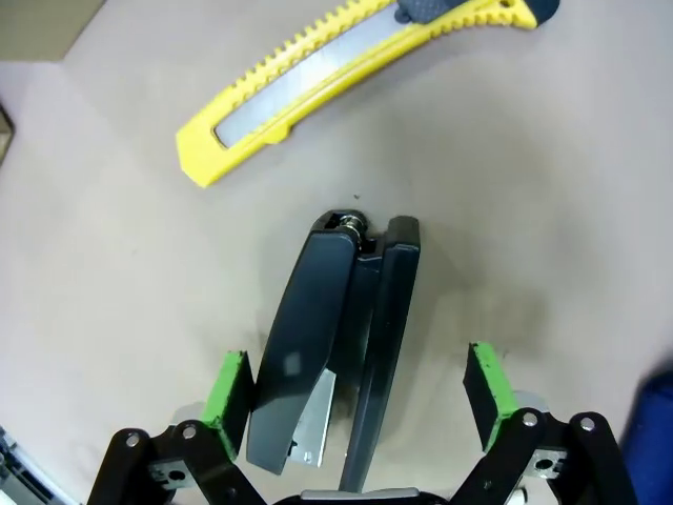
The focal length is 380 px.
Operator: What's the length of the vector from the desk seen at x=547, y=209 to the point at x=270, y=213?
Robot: about 4.0 inches
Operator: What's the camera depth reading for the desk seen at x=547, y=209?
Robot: about 4.9 inches
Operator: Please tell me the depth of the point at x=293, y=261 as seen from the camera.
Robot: about 5.6 inches
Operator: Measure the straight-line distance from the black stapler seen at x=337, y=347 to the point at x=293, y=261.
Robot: about 1.5 inches
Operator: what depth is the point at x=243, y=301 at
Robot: about 5.9 inches
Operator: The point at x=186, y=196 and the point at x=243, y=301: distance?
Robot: about 1.9 inches
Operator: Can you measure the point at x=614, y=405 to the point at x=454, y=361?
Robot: about 4.1 inches
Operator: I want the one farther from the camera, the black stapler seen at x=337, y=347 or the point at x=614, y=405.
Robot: the point at x=614, y=405
